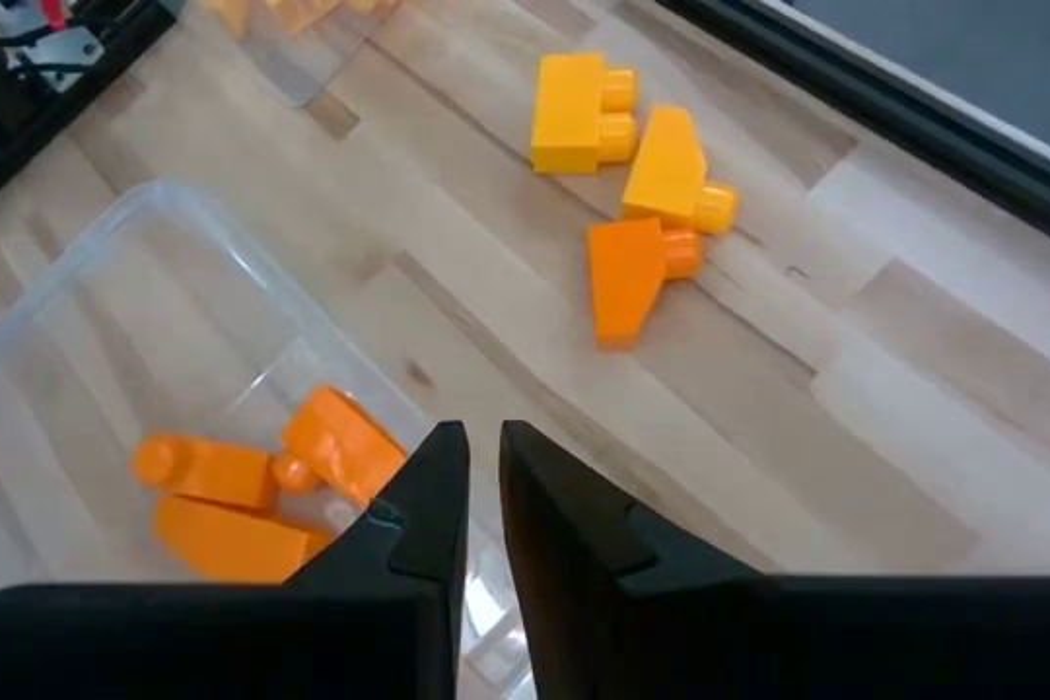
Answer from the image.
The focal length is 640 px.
Let me know the length of the orange plastic wedge block at (197, 467). I need it in centimetres. A rough figure will do. 8 centimetres
how far away is the orange plastic wedge block at (197, 467) from the camera in this shot
I need it in centimetres. A rough figure will do. 35 centimetres
How wide does the orange plastic wedge block at (197, 467) measure? I need it in centimetres. A rough figure will do. 3 centimetres
